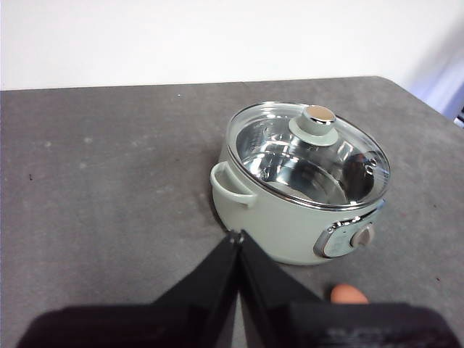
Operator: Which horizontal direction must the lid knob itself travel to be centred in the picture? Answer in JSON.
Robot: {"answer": "left"}
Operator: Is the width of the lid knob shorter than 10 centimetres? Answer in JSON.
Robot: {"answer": true}
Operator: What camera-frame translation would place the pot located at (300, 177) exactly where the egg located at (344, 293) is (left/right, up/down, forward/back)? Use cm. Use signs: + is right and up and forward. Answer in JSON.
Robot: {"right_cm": 2.6, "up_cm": -14.5, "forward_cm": -14.9}
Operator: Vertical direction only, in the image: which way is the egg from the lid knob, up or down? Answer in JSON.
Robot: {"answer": "down"}
